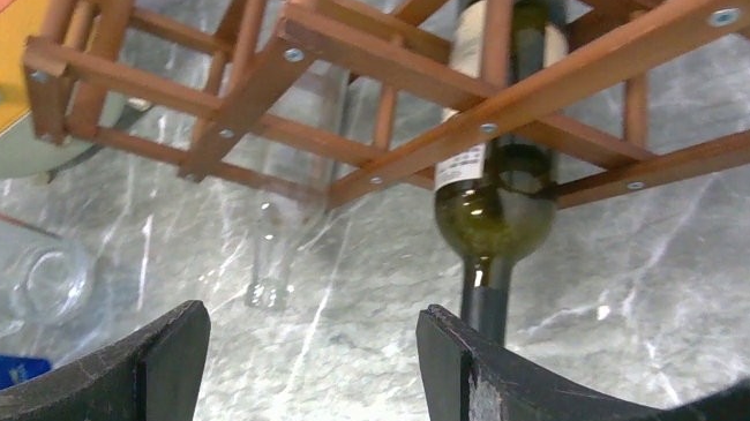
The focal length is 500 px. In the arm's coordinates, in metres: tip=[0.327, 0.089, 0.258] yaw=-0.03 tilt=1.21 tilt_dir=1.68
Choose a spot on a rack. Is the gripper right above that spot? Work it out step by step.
Rack: pixel (654, 17)
Spot straight below the gripper: (441, 374)
Error right in the picture ~ 0.112 m
Error up in the picture ~ 0.099 m
Picture right, in the arm's axes = (cos(yaw), sin(yaw)) = (cos(-0.03), sin(-0.03)) = (1.000, -0.030)
Picture up, in the arm's axes = (-sin(yaw), cos(yaw)) = (0.030, 1.000)
Move = error right * picture right + error up * picture up = 0.112 * (1.000, -0.030) + 0.099 * (0.030, 1.000) = (0.115, 0.096) m
Goal = tip + move = (0.327, 0.089) + (0.115, 0.096) = (0.442, 0.185) m
Length of the move = sqrt(0.115**2 + 0.096**2) = 0.150 m
Lined up (within 0.02 m)? 0.150 >= 0.02, so no
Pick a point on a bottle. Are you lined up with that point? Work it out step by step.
Bottle: pixel (497, 179)
Spot straight below the gripper: (441, 374)
Error right in the picture ~ 0.055 m
Error up in the picture ~ 0.101 m
Picture right, in the arm's axes = (cos(yaw), sin(yaw)) = (cos(-0.03), sin(-0.03)) = (1.000, -0.030)
Picture up, in the arm's axes = (-sin(yaw), cos(yaw)) = (0.030, 1.000)
Move = error right * picture right + error up * picture up = 0.055 * (1.000, -0.030) + 0.101 * (0.030, 1.000) = (0.058, 0.099) m
Goal = tip + move = (0.327, 0.089) + (0.058, 0.099) = (0.385, 0.188) m
Length of the move = sqrt(0.058**2 + 0.099**2) = 0.115 m
Lined up (within 0.02 m)? 0.115 >= 0.02, so no
